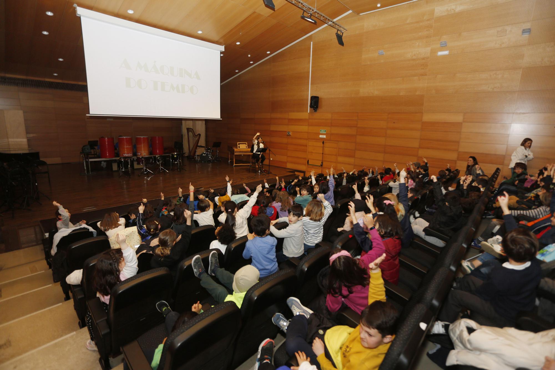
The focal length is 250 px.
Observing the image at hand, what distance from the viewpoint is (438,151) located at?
812 centimetres

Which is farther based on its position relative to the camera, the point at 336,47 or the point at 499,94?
the point at 336,47

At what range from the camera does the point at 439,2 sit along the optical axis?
7.55m

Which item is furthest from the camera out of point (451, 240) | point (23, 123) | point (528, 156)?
point (23, 123)

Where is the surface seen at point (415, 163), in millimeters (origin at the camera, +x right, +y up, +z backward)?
(4025, 623, -7430)

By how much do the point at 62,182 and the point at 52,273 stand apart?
241 inches

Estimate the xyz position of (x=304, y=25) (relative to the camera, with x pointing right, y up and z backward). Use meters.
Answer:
(1.02, 6.06, -9.70)

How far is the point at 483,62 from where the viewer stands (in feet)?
23.2

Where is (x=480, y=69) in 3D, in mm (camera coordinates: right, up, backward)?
(5694, 3238, -7148)

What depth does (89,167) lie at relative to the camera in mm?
9445

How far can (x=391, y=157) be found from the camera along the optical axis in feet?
29.7

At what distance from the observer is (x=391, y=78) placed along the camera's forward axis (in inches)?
342

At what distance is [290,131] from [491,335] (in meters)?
10.9

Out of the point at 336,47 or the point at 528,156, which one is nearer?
the point at 528,156

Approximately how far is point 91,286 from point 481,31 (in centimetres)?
1013

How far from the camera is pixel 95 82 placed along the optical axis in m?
5.82

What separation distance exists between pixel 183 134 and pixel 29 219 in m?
10.8

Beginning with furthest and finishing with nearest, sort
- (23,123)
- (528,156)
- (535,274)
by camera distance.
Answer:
(23,123)
(528,156)
(535,274)

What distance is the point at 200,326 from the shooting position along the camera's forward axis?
1267mm

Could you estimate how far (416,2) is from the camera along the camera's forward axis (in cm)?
793

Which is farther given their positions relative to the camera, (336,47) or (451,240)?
(336,47)

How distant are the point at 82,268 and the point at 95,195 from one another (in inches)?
191

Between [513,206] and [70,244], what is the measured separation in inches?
249
